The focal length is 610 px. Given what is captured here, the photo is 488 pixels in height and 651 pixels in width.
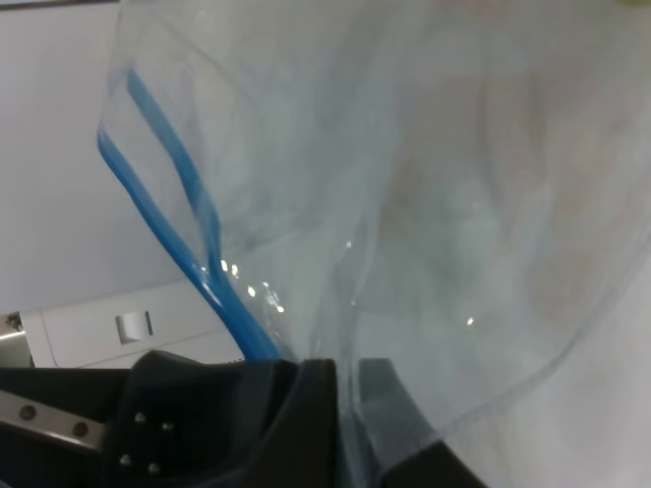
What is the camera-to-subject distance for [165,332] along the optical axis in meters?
1.60

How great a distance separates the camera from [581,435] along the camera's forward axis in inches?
9.63

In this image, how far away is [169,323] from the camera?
158.5 cm

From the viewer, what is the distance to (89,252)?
3.067 feet

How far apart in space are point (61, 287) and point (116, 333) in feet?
2.09

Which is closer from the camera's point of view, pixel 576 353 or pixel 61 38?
pixel 576 353

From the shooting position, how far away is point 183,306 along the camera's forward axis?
1565 millimetres

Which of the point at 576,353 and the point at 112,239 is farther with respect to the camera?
the point at 112,239

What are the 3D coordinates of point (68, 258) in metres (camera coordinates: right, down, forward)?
(-0.385, 0.016, 0.933)

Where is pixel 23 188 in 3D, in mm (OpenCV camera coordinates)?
(-410, -81, 847)

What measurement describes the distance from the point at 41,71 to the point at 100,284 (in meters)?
0.35

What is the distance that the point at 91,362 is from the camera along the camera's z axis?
1.59 m

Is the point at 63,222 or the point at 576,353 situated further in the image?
the point at 63,222

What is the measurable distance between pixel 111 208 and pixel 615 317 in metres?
0.80

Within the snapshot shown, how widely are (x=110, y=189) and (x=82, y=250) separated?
0.12m

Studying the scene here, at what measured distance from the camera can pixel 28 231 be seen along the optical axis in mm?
887

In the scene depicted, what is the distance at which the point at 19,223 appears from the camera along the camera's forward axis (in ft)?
2.87

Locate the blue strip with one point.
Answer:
(161, 228)
